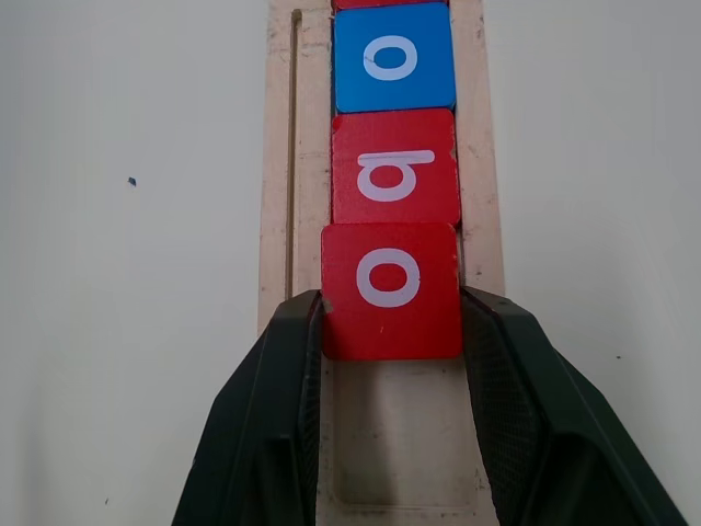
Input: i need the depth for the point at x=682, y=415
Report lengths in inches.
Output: Approx. 4.8 inches
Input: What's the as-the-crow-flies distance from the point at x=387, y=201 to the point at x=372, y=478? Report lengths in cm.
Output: Approx. 6.7 centimetres
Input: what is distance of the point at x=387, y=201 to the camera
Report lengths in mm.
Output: Approx. 105 millimetres
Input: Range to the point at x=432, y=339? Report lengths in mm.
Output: Approx. 93 millimetres
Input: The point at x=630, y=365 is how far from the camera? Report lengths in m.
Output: Approx. 0.122 metres
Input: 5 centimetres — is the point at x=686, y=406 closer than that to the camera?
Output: No
